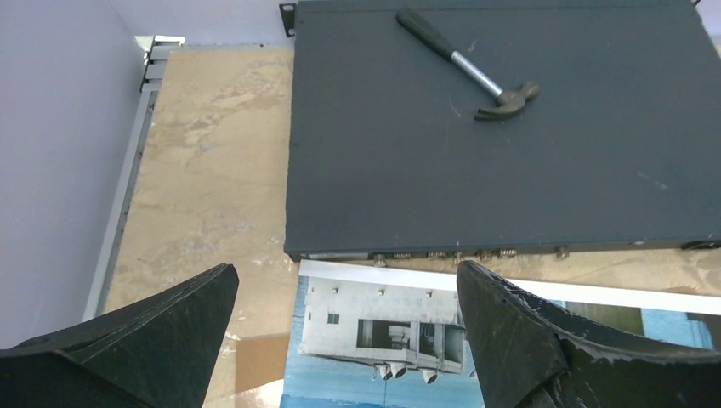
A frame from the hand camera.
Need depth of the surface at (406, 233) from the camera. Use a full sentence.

The camera is separated from the surface at (406, 233) by 29.8cm.

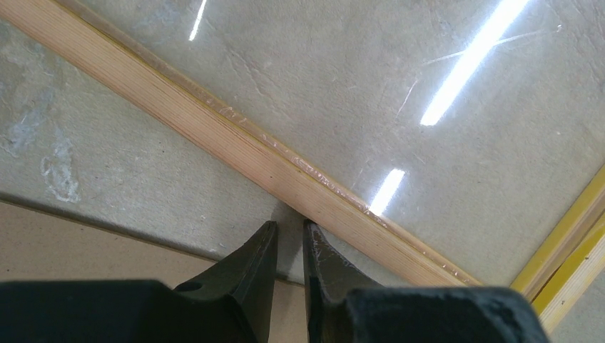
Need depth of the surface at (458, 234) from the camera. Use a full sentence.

The camera is separated from the surface at (458, 234) by 16.9cm.

